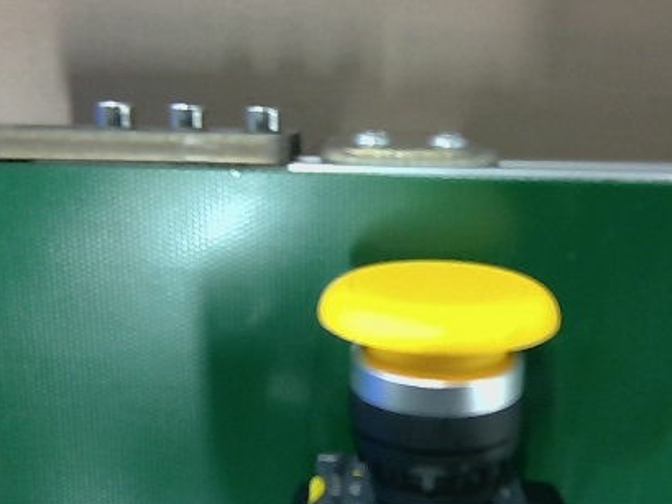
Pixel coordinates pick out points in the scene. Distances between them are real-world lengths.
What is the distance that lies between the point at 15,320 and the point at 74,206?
0.027 m

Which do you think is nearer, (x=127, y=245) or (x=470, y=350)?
(x=470, y=350)

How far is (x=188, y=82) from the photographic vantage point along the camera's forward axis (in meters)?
0.209

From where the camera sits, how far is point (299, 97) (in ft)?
0.682

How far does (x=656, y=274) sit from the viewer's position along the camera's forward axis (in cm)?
14.4

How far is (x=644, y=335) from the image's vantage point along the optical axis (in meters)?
0.147

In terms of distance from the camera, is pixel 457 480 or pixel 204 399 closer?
pixel 457 480

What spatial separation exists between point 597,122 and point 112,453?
0.147 metres

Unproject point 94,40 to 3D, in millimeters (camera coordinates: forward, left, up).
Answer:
(208, 65, 57)

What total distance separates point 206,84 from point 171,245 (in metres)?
0.075

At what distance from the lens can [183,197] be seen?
0.145 metres

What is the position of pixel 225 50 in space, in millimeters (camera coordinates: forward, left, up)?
(206, 29, 54)

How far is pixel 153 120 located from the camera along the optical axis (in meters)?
0.212

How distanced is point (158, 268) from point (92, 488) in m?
0.050

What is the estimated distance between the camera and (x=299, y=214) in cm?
14.5

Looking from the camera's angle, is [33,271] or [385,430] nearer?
[385,430]

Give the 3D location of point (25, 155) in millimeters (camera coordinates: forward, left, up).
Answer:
(144, 57, 18)

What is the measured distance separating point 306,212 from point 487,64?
86 mm

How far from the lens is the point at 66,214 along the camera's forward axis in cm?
14.7

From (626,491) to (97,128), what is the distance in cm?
12.8

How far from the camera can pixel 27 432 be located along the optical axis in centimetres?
15.9
